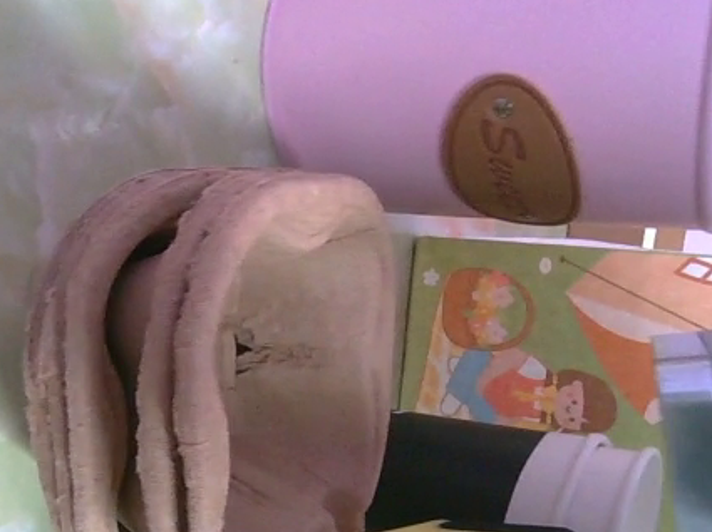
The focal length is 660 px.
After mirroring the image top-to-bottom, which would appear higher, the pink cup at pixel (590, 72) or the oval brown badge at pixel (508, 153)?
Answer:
the oval brown badge
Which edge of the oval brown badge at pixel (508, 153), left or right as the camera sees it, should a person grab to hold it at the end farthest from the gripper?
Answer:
right
